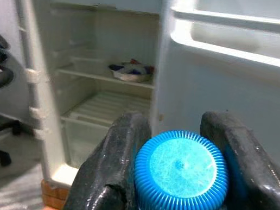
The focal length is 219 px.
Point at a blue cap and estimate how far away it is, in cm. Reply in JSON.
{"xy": [180, 178], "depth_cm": 6.6}
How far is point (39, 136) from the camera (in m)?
0.743
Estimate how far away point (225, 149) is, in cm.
7.4
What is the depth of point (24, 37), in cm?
61.0
